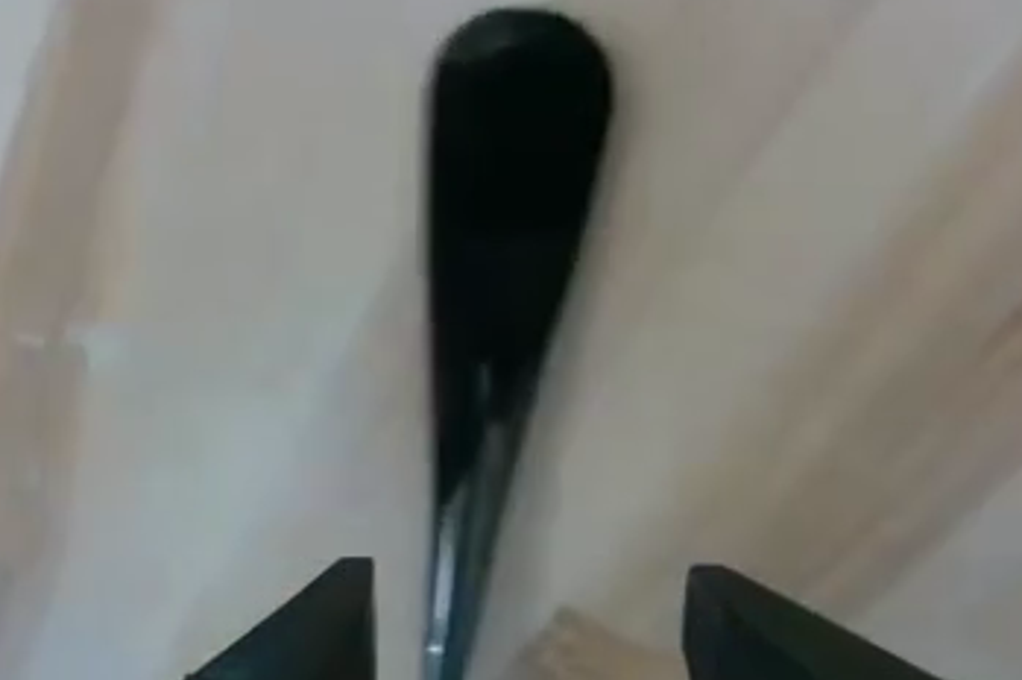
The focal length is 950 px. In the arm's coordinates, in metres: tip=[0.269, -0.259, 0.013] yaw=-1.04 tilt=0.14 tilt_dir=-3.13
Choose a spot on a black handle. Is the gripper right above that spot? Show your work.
Black handle: pixel (493, 341)
Going straight down, the gripper lands at: (533, 516)
Error right in the image ≈ -0.005 m
Error up in the image ≈ 0.025 m
Image right, in the arm's axes = (cos(yaw), sin(yaw)) = (cos(-1.04), sin(-1.04)) = (0.506, -0.862)
Image up, in the arm's axes = (-sin(yaw), cos(yaw)) = (0.862, 0.506)
Move = error right × image right + error up × image up = -0.005 × (0.506, -0.862) + 0.025 × (0.862, 0.506) = (0.019, 0.017) m
New position = tip + move = (0.269, -0.259) + (0.019, 0.017) = (0.288, -0.242) m
Length of the move = √(0.019² + 0.017²) = 0.025 m
Lined up (within 0.02 m)? 0.025 ≥ 0.02, so no
